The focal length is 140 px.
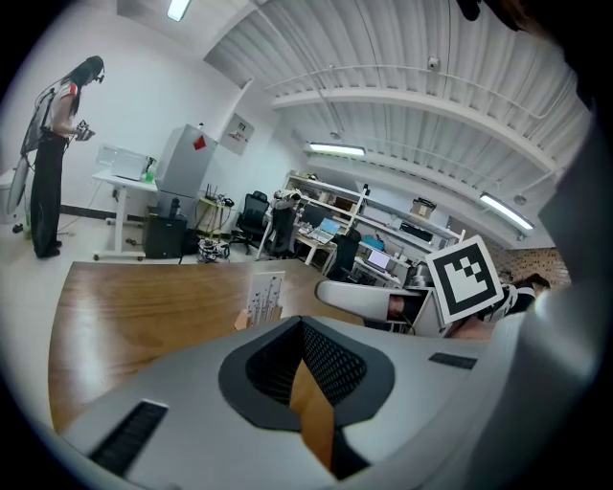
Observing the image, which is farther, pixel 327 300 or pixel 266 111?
pixel 266 111

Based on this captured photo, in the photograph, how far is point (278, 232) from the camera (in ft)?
6.51

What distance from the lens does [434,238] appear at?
317.8 centimetres

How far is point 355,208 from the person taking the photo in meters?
2.64

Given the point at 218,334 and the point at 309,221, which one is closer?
the point at 218,334

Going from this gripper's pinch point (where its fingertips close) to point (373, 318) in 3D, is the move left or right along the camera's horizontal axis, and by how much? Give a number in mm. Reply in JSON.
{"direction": "right", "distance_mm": 58}

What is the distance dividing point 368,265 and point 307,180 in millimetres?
2341

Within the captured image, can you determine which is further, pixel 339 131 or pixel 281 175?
pixel 281 175

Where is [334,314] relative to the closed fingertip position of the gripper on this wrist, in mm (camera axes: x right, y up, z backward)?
(106, -219, -390)

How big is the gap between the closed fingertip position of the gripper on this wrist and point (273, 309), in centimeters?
25.5

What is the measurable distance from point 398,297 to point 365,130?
309.5 centimetres

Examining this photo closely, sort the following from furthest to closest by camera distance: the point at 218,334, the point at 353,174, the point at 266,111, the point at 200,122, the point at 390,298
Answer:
1. the point at 353,174
2. the point at 266,111
3. the point at 200,122
4. the point at 218,334
5. the point at 390,298

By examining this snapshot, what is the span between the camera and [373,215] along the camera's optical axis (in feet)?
10.48

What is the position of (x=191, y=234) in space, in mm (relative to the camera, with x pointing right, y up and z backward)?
(-1561, 91, -1709)

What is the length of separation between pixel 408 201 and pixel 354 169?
1.58 meters

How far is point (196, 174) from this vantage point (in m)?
1.54

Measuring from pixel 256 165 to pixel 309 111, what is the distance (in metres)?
1.49

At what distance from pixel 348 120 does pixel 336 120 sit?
0.21 meters

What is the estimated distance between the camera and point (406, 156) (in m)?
2.23

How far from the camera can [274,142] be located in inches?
109.97

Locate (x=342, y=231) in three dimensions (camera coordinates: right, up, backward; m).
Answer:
(0.663, 0.181, -2.447)

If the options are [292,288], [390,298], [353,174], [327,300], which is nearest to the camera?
[390,298]

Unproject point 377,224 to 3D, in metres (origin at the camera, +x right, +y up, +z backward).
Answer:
(1.352, 0.315, -2.475)

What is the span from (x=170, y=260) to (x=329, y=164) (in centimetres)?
402.4

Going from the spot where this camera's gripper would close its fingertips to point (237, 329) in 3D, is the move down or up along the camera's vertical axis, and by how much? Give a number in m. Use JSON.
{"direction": "down", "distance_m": 0.139}

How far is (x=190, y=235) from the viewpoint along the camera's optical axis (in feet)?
5.47

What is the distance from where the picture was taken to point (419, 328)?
9.7cm
